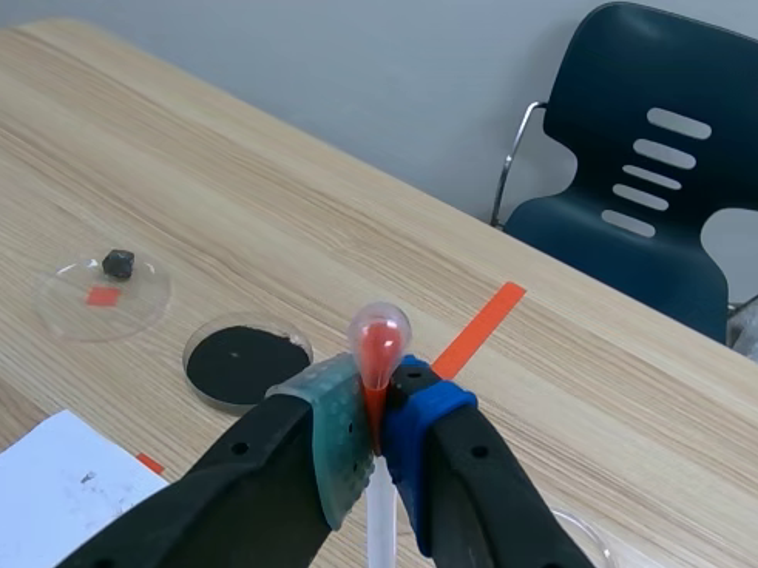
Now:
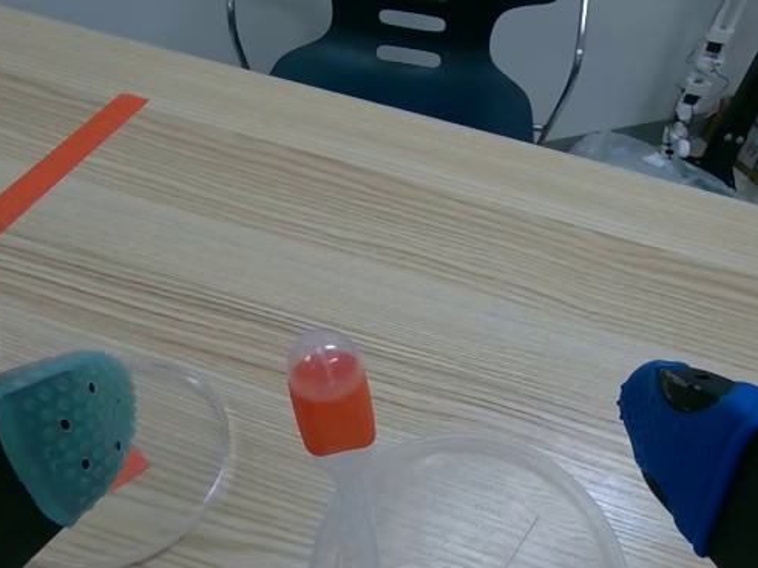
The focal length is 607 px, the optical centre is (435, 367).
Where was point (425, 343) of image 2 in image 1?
[735, 538]
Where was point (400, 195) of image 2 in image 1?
[708, 409]
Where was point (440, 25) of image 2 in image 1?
[663, 205]
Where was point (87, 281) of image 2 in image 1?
[508, 433]
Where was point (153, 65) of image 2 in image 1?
[526, 260]
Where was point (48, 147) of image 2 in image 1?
[468, 317]
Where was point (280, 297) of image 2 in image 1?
[634, 476]
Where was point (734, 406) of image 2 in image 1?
on the gripper
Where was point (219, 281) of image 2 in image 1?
[593, 454]
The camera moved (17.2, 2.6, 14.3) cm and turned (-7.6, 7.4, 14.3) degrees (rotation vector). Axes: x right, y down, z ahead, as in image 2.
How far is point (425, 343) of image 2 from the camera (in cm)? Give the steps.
Same point in image 1: (735, 538)
Lens distortion: small
Corrected for the turn = (735, 538) rotated by (7.6, -7.4, -14.3) degrees = (659, 384)
Shift in x = 659 − 425 = 234 px
Pixels from centre = 659 − 435 = 224 px
Depth = (focal length × move right − pixels from centre × move ahead) ÷ shift = (607 × 17.2 − 224 × 14.3) ÷ 234 = (10440.4 − 3203.2) ÷ 234 = 7237.2 ÷ 234 = 30.9 cm
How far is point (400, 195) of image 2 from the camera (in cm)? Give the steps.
Same point in image 1: (708, 409)
Lens distortion: small
Corrected for the turn = (708, 409) rotated by (7.6, -7.4, -14.3) degrees = (613, 273)
Shift in x = 613 − 400 = 213 px
Pixels from centre = 613 − 435 = 178 px
Depth = (focal length × move right − pixels from centre × move ahead) ÷ shift = (607 × 17.2 − 178 × 14.3) ÷ 213 = (10440.4 − 2545.4) ÷ 213 = 7895 ÷ 213 = 37.1 cm
